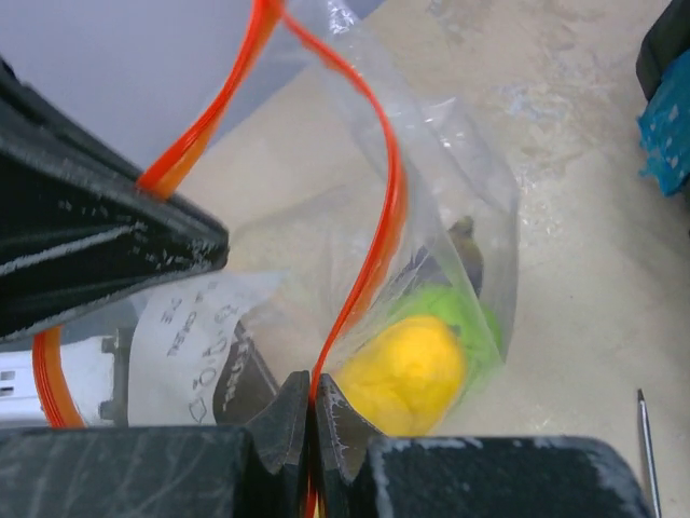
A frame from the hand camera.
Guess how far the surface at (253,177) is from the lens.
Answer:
21.3in.
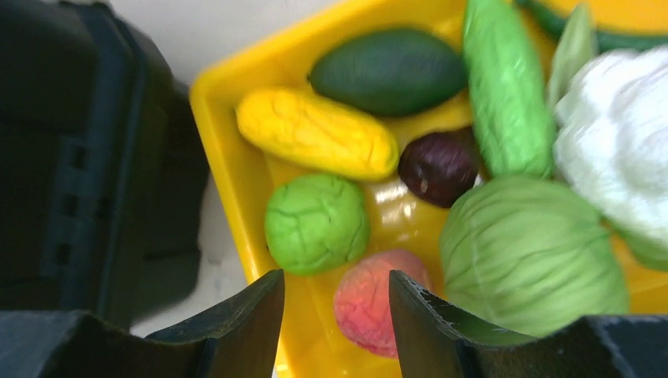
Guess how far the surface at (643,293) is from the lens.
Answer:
8.3in.
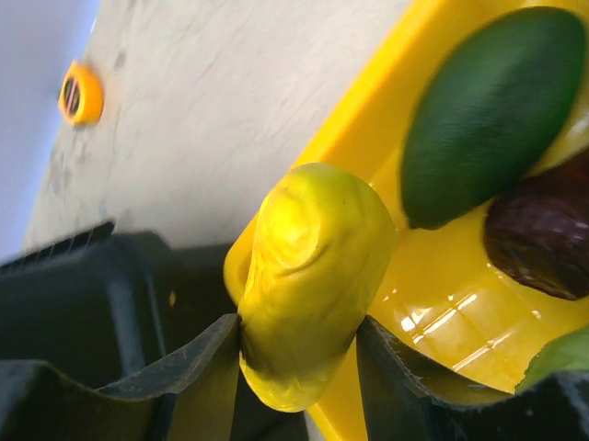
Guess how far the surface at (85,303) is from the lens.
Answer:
7.3in.
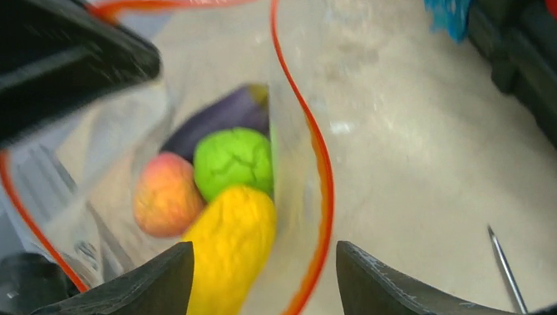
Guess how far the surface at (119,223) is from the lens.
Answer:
16.2in.
